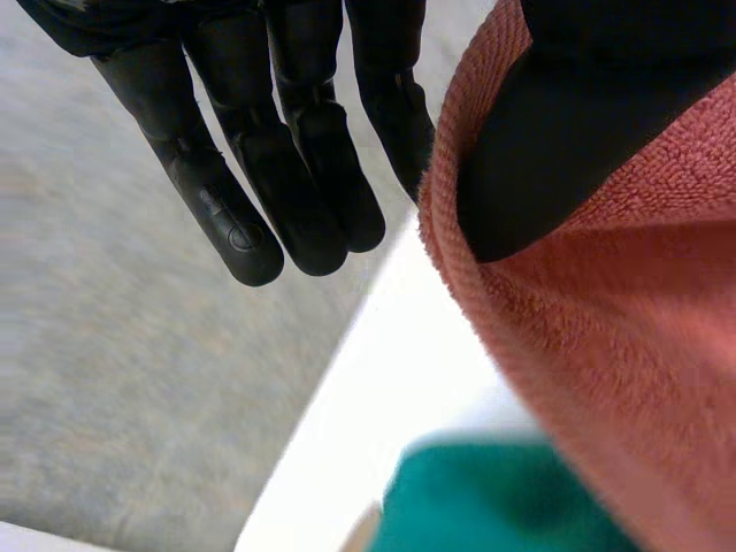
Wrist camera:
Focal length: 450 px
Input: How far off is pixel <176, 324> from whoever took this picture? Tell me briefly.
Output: 21 inches.
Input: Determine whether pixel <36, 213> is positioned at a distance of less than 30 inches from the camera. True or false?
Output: True.
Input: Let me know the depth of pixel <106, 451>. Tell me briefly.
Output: Approximately 20 inches.
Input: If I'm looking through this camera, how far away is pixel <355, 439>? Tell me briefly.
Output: 19 inches.
